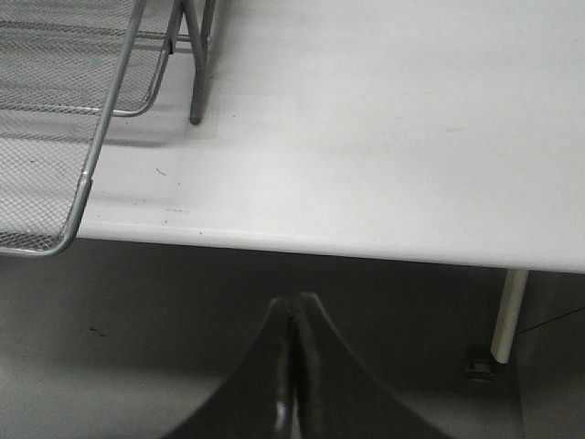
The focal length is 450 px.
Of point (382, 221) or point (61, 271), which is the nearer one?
point (382, 221)

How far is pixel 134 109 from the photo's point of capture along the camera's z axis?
37.9 cm

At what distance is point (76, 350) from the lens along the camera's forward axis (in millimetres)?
1074

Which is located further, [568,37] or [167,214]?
[568,37]

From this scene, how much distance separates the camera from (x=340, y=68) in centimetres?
45.4

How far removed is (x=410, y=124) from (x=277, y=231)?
16.4 cm

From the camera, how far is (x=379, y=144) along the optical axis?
0.416 metres

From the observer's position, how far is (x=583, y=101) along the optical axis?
1.421 ft

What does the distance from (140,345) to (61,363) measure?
0.603ft

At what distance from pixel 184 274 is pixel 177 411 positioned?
0.311 metres

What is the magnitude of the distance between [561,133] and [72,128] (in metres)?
0.454

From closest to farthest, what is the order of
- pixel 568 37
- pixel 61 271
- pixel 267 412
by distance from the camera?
pixel 267 412 → pixel 568 37 → pixel 61 271

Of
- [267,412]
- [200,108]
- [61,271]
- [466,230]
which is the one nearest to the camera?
[267,412]

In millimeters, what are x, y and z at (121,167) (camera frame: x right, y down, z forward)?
(-152, -37, 408)

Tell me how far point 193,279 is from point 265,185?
2.579 ft

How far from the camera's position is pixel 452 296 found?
3.634 ft

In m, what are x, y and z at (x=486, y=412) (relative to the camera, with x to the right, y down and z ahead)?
(0.434, 0.449, 1.000)

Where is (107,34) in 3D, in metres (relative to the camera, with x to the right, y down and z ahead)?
(-0.183, -0.175, 0.455)

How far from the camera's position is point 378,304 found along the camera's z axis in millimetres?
1104

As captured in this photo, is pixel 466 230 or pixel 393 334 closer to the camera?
pixel 466 230

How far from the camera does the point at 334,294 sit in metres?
1.113

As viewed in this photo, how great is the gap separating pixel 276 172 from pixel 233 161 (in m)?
0.041

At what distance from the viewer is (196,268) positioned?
3.728 ft
